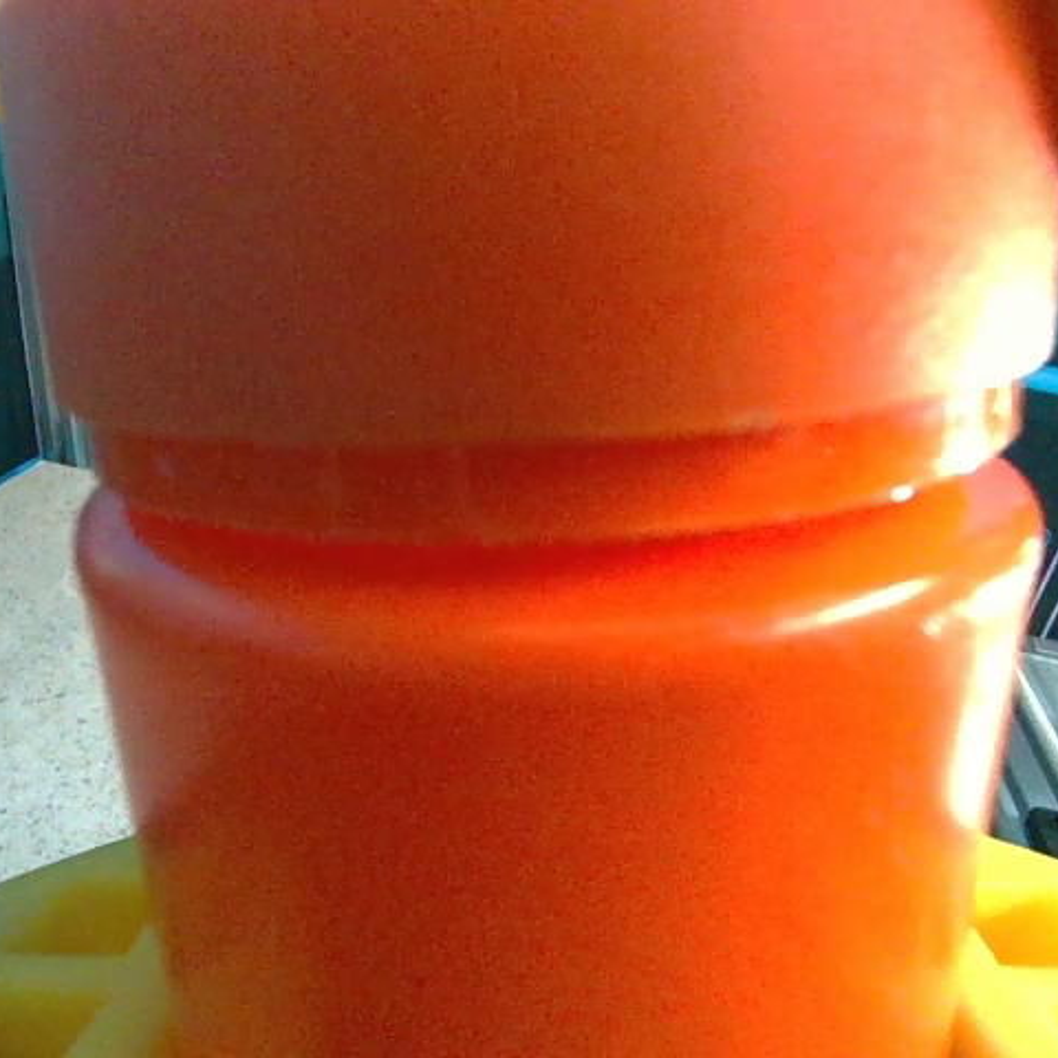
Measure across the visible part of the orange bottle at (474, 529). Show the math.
True size ~ 6.1 cm
Edge pixels: (82, 529), (1037, 529)
Size in the image = 1037 - 82 = 955 px
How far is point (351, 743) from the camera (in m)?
0.046
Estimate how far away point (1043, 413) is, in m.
0.611
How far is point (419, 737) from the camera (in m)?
0.045
